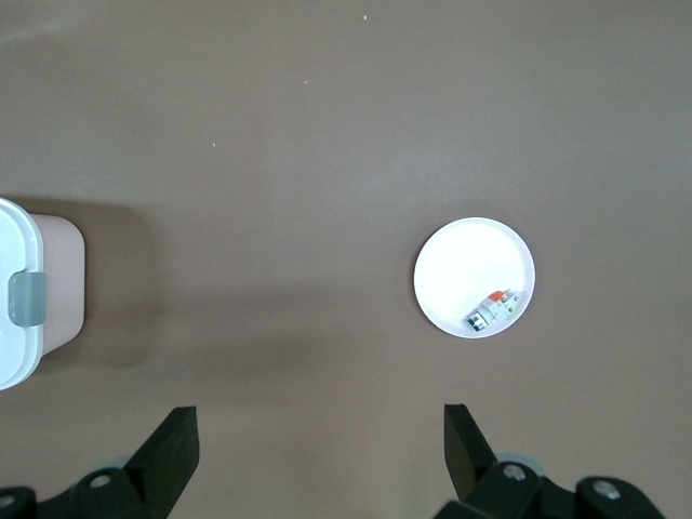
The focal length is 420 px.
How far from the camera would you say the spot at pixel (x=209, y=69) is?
0.626 m
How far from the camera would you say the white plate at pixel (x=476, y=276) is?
0.646 m
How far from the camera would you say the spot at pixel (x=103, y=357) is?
0.662 m
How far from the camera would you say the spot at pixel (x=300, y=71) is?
0.626 m
